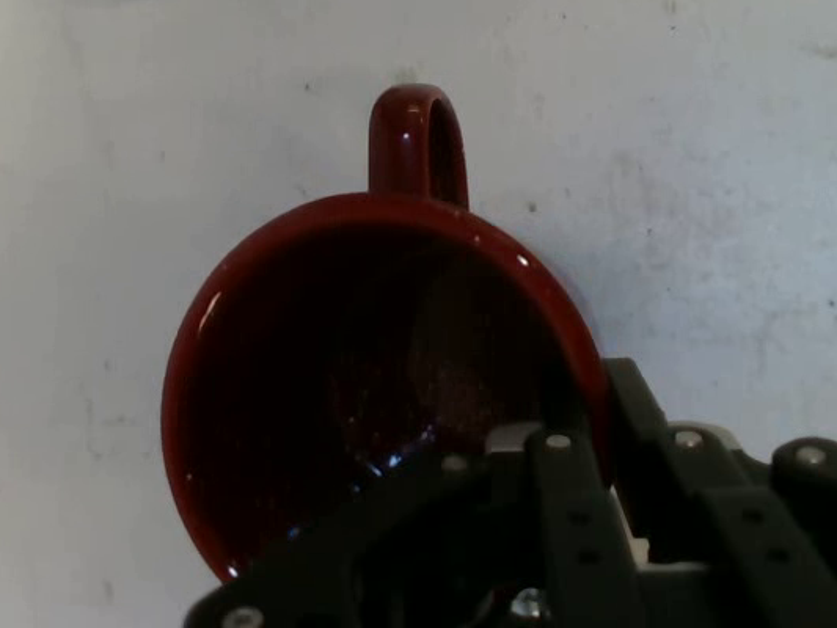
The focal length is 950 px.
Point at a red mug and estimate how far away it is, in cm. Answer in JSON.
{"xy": [379, 328], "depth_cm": 24.6}
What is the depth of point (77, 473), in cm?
31.1
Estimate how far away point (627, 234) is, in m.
0.29
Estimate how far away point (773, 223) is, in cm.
27.8
